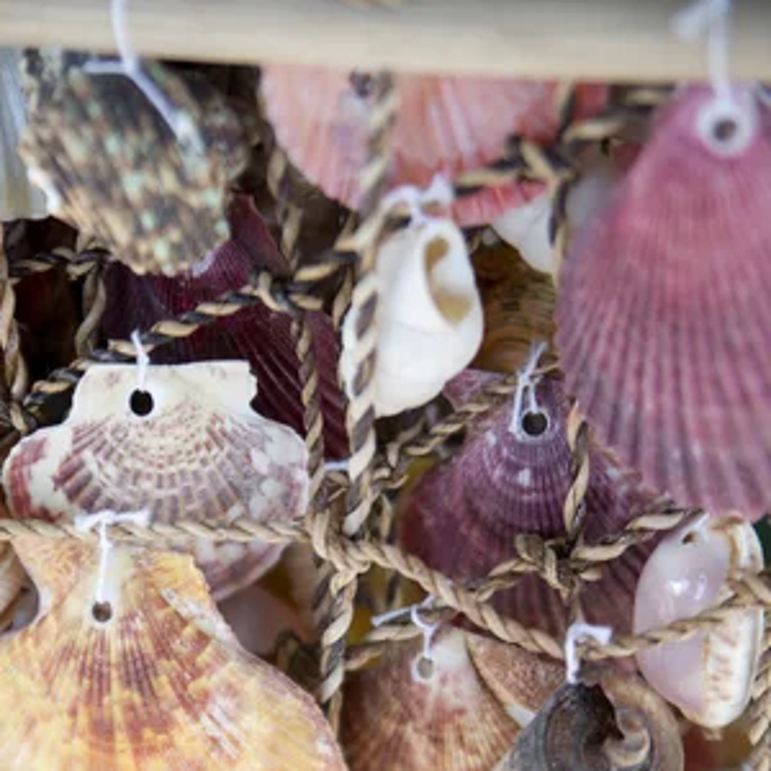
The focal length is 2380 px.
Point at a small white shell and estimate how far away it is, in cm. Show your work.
Location: (682, 597)
Opposite edges: (702, 517), (702, 726)
Span in the image = 726 - 517 = 209 px
True span ~ 2.4 cm
Distance from the camera = focal length * true span / span in the image = 2380 * 2.4 / 209 = 27.3 cm
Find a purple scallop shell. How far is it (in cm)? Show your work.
Location: (235, 330)
Opposite edges: (111, 263), (345, 417)
Span in the image = sqrt((345 - 111)**2 + (417 - 263)**2) = 280 px
True span ~ 3.5 cm
Distance from the camera = focal length * true span / span in the image = 2380 * 3.5 / 280 = 29.8 cm
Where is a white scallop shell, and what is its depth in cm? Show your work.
Location: (168, 458)
Opposite edges: (24, 440), (307, 479)
Span in the image = sqrt((307 - 24)**2 + (479 - 440)**2) = 286 px
True span ~ 3.4 cm
Distance from the camera = focal length * true span / span in the image = 2380 * 3.4 / 286 = 28.3 cm
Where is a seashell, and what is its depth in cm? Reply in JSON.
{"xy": [150, 731], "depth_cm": 29.2}
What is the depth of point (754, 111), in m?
0.25
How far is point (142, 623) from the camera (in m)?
0.29
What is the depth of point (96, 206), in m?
0.26
